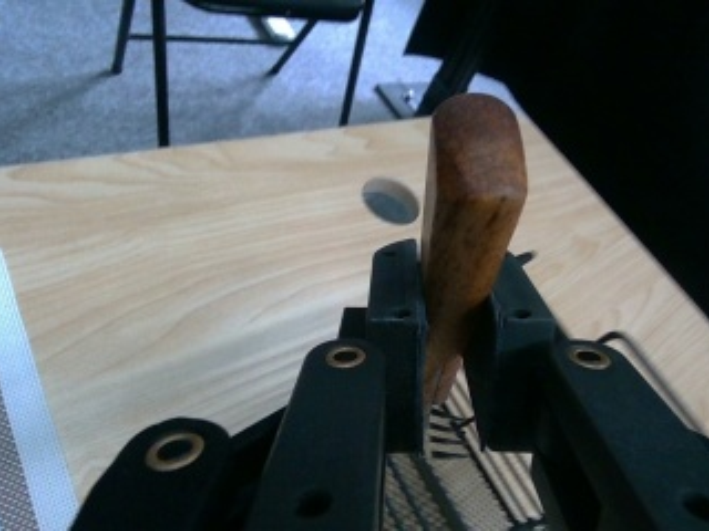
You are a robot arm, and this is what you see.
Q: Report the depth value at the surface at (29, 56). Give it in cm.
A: Somewhere near 116.4 cm.
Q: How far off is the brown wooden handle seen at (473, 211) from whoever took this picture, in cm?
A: Estimated at 6.8 cm.
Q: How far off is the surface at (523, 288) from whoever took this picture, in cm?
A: Roughly 8.5 cm.
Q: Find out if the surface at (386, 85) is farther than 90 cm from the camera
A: yes
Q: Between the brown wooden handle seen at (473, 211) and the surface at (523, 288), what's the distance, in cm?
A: It's about 2.5 cm.
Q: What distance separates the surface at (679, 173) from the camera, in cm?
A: The surface at (679, 173) sits about 110.3 cm away.
